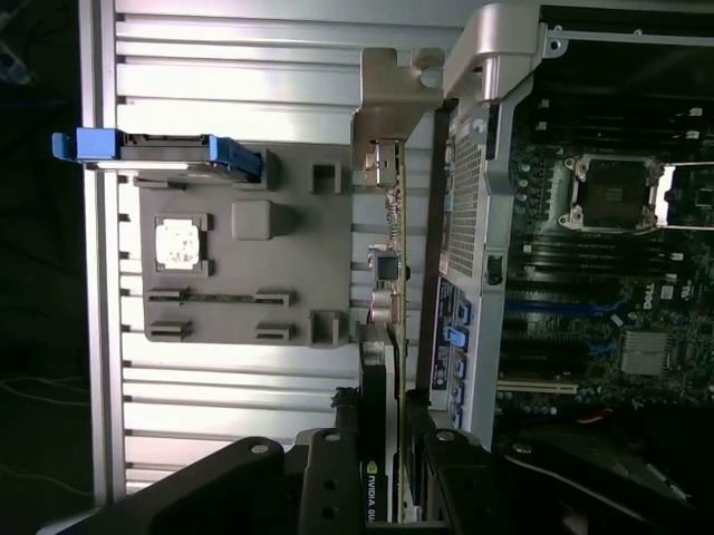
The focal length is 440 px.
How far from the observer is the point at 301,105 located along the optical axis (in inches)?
17.43

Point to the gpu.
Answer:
[386, 268]

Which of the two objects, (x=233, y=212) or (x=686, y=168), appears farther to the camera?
(x=686, y=168)

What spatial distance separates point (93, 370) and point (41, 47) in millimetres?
1213

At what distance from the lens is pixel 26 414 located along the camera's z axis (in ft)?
4.625

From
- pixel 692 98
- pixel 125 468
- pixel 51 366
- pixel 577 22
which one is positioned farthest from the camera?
pixel 51 366

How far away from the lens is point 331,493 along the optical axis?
8.2cm

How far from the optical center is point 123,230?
1.522 feet

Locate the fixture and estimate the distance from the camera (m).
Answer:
(244, 290), 0.463 m

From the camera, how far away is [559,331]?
0.449 meters

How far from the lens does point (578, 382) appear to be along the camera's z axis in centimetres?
45.3

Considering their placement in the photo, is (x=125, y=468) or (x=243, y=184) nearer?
(x=243, y=184)

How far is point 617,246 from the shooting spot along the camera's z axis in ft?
1.431

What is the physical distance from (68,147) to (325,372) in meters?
0.311

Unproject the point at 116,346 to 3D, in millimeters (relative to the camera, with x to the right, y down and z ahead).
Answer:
(-263, 81, 480)

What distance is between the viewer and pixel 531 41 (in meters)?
0.273

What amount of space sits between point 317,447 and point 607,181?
43.5cm

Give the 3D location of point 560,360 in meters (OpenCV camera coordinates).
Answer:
(0.212, 0.091, 0.453)

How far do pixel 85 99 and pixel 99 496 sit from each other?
442 mm
